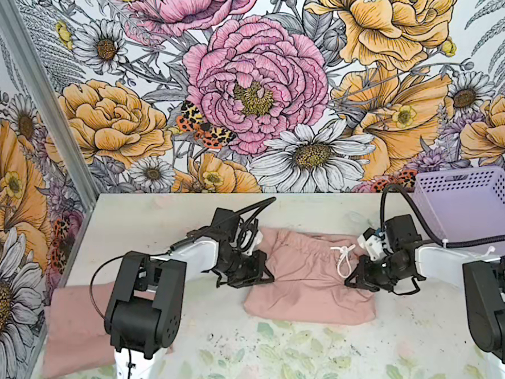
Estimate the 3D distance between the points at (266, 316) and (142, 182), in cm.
56.8
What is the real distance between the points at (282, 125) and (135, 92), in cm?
36.2
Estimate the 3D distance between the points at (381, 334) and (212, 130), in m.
0.650
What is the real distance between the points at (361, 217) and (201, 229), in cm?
51.0
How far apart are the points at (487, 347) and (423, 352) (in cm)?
35.7
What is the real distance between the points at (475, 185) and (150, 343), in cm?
101.7
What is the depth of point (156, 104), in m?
1.049
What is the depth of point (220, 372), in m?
0.913
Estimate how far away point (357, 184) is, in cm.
126.4
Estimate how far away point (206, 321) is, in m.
0.990
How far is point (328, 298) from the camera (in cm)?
97.4
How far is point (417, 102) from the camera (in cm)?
104.6
